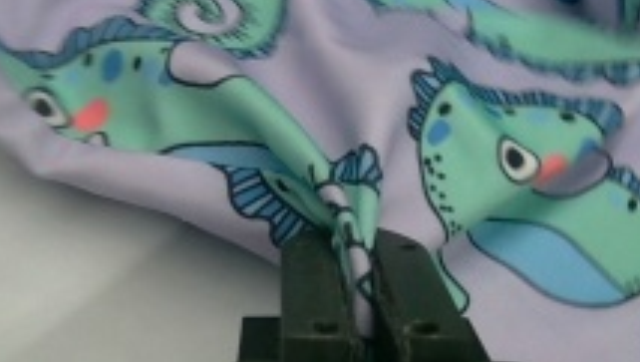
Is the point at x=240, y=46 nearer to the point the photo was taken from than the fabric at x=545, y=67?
Yes
